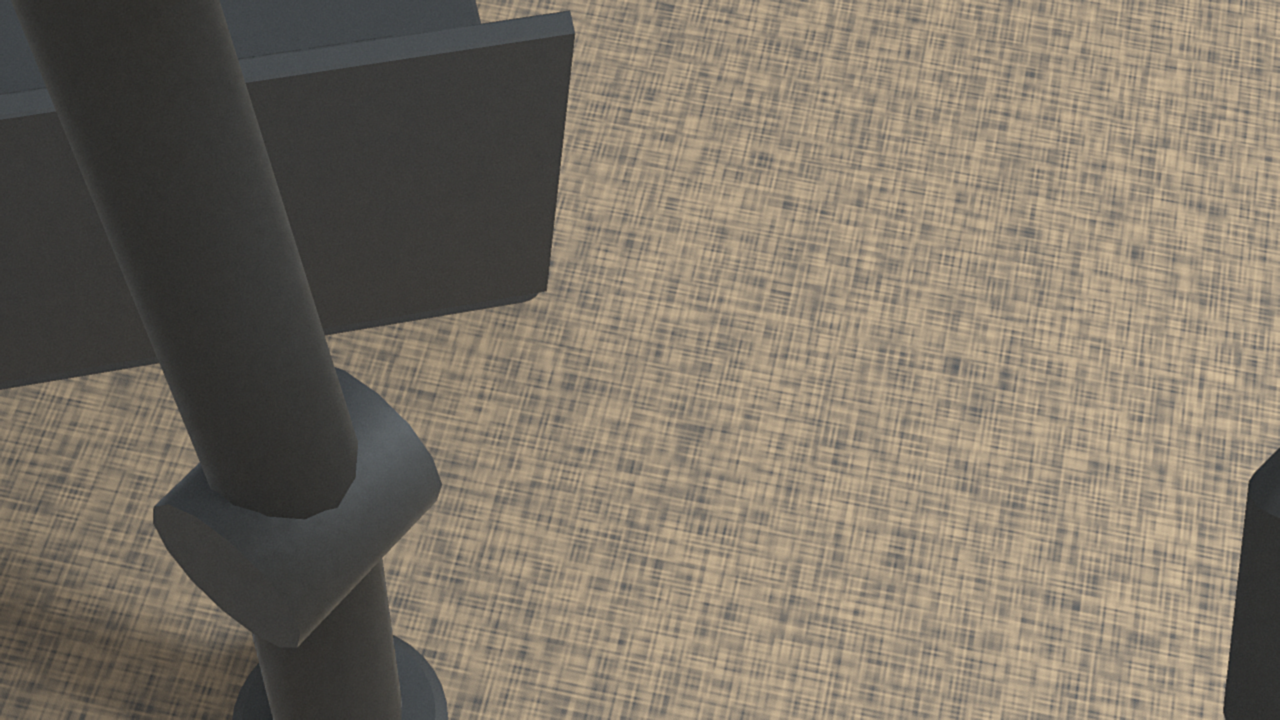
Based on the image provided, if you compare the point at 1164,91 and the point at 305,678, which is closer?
the point at 305,678

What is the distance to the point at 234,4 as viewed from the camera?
3.139ft

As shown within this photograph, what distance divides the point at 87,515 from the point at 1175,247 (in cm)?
43.6

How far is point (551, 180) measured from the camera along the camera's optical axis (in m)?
0.790

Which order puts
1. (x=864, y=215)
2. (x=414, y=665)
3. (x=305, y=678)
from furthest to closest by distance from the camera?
(x=864, y=215) > (x=414, y=665) > (x=305, y=678)

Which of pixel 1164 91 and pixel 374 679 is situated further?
pixel 1164 91

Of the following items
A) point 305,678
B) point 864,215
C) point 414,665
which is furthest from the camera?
point 864,215

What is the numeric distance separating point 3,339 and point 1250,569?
1.915ft

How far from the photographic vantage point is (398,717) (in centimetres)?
74.6

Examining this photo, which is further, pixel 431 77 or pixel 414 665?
pixel 414 665

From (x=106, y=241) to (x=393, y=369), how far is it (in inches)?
5.80

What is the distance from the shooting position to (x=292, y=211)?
0.769 m

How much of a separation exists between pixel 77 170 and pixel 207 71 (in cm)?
22.9

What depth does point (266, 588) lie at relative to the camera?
608 mm

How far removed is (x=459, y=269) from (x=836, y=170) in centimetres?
17.6

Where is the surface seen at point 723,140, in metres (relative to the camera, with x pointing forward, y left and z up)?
(0.940, -0.034, 0.090)

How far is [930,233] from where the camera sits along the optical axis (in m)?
0.917

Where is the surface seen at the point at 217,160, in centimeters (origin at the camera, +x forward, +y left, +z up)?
(50.9, 9.4, 4.4)

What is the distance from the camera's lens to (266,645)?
67.8 centimetres

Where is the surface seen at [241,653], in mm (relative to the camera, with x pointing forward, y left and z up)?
(807, 140, -103)

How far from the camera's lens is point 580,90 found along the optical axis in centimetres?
95.2

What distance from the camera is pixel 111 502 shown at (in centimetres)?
83.8

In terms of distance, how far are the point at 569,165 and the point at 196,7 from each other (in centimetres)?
45.3
